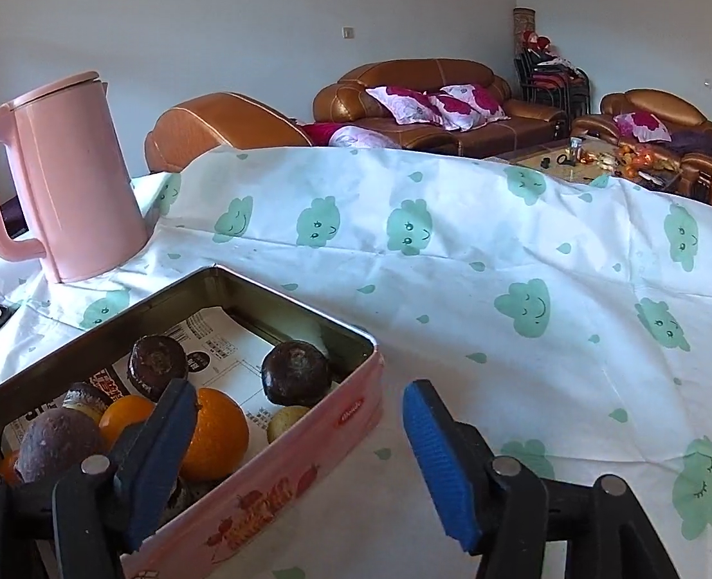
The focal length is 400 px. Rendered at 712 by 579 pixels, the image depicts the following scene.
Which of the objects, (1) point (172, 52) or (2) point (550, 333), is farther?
(1) point (172, 52)

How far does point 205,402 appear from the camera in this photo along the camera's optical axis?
0.169 metres

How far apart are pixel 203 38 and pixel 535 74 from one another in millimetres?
3163

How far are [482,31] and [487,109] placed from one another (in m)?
1.363

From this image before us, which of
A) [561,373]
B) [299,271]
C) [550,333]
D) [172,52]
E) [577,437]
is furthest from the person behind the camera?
[172,52]

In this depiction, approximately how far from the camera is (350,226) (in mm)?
383

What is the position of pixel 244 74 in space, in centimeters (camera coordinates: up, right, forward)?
(138.4, -67.4, 219.7)

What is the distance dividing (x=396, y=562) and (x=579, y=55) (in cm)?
469.5

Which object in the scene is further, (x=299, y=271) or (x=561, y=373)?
(x=299, y=271)

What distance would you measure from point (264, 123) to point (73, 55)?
1.464 metres

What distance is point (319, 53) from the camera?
7.983 feet

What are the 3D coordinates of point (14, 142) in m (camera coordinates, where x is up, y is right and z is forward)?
(0.147, -0.329, 0.259)

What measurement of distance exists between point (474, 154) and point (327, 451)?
2426 mm

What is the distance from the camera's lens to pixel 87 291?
1.051ft

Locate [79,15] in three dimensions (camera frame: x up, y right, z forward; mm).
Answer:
(1562, -1475, 1393)

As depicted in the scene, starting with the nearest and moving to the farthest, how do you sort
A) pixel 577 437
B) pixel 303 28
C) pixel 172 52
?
pixel 577 437 → pixel 172 52 → pixel 303 28

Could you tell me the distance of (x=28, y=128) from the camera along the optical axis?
0.260 m

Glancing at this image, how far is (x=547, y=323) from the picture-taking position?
0.262 m

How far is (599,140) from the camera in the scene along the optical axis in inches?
89.37

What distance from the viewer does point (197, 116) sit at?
1.232m

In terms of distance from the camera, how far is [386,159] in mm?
395

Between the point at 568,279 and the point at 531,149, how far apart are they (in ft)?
6.012

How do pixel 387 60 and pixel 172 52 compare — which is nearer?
pixel 172 52
